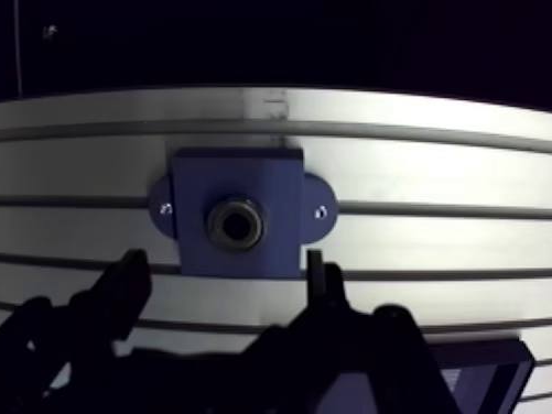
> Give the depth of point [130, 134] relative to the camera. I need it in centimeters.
Depth: 25.6 centimeters.
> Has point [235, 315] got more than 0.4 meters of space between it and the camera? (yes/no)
No.
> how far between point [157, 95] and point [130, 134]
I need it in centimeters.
Roughly 3.2 centimeters in a straight line.
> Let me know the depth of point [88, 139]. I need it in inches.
Close to 10.0 inches.
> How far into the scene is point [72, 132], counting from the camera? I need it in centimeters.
I'd estimate 26.0 centimeters.
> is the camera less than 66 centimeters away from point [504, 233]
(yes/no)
Yes.
